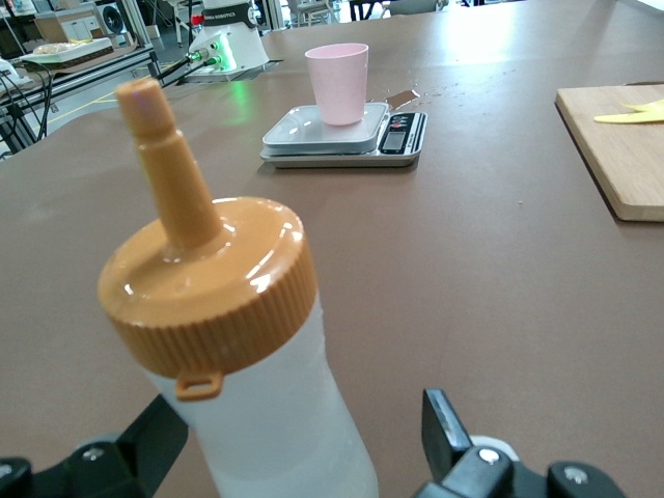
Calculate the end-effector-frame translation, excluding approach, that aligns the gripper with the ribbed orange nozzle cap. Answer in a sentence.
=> 1.6 centimetres to the left and 6.1 centimetres up should do it.
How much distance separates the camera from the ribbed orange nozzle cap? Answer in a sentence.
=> It's 8.4 centimetres away.
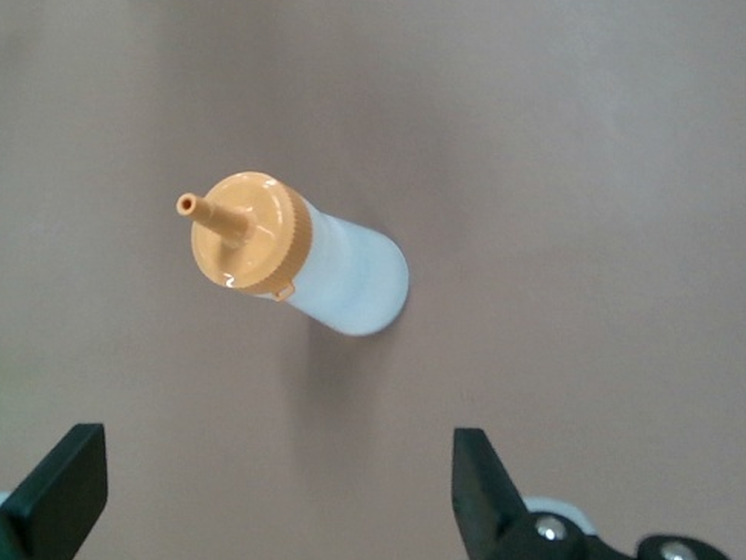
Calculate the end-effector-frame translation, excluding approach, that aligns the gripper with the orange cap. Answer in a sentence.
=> 1.8 centimetres to the left and 4.7 centimetres up should do it.
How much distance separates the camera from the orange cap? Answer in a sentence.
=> It's 25.3 centimetres away.
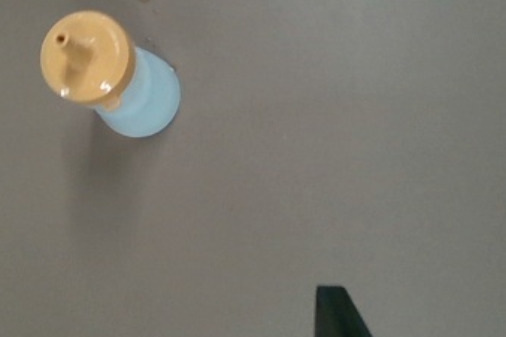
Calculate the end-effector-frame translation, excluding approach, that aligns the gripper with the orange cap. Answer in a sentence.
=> 4.4 centimetres to the left and 5.9 centimetres up should do it.
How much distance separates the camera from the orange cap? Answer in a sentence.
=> It's 32.2 centimetres away.
